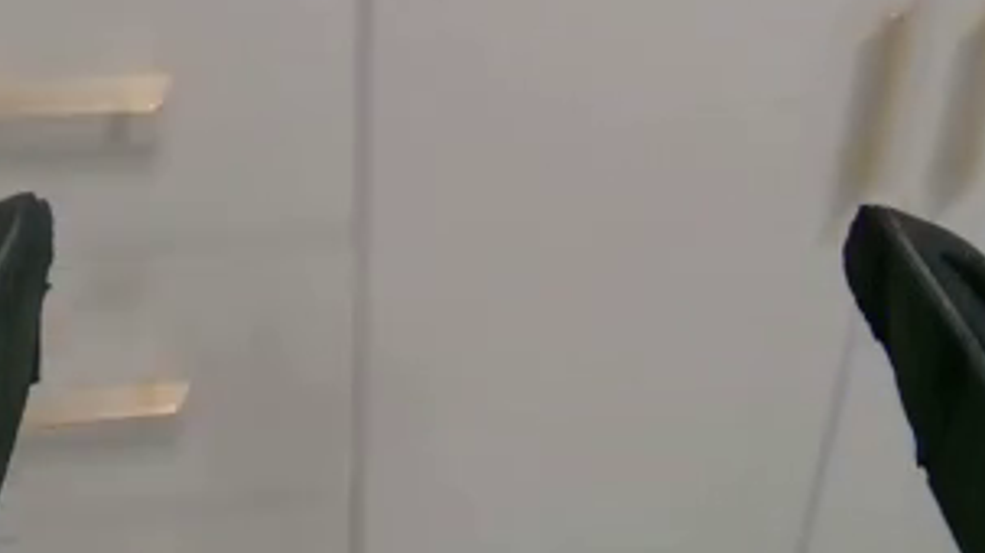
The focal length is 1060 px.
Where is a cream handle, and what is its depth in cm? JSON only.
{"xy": [885, 53], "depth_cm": 78.0}
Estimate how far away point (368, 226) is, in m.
0.778
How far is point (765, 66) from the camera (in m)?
0.779
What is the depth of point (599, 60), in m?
0.750
